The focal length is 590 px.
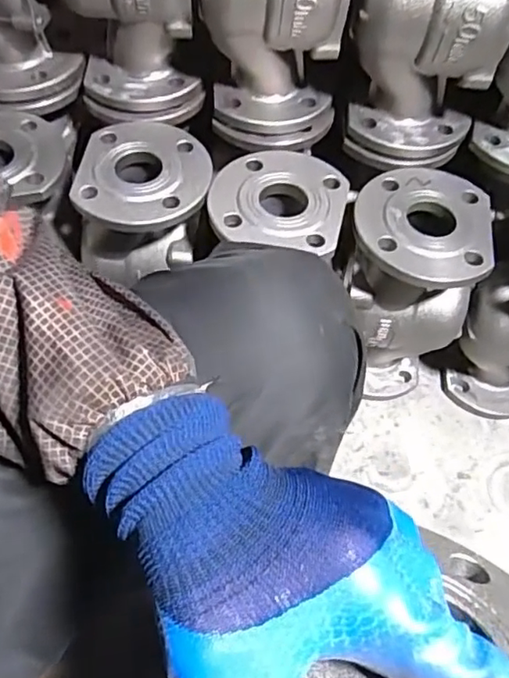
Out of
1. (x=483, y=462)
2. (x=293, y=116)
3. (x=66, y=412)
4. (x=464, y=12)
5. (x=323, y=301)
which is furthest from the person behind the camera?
(x=483, y=462)

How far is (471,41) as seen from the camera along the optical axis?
0.558 metres

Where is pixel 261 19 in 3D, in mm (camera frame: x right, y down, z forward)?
(7, -315, 572)

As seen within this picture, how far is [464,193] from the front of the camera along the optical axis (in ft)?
2.120

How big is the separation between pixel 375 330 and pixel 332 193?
16.8 centimetres

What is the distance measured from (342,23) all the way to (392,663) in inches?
22.72

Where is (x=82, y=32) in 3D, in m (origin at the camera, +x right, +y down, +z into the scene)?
(-0.217, -0.387, 0.727)

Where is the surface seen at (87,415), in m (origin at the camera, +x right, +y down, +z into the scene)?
(-0.063, 0.029, 0.219)

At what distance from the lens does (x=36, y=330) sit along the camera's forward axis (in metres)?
0.223

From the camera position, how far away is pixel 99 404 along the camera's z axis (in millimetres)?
217

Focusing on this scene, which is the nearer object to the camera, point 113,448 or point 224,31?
point 113,448

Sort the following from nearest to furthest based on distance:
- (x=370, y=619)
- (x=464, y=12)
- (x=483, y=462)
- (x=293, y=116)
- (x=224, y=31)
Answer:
(x=370, y=619)
(x=464, y=12)
(x=224, y=31)
(x=293, y=116)
(x=483, y=462)

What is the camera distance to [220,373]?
28.0cm

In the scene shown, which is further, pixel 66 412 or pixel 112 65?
pixel 112 65

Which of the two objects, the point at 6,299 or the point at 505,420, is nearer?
the point at 6,299

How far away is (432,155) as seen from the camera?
26.05 inches

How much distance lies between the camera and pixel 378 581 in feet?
0.604

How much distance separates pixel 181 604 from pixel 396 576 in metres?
0.069

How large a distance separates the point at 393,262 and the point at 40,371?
17.44 inches

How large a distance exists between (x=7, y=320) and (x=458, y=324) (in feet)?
1.877

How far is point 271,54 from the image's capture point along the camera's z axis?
626mm

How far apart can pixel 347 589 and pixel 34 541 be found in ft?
0.606

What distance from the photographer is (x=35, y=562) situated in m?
0.303
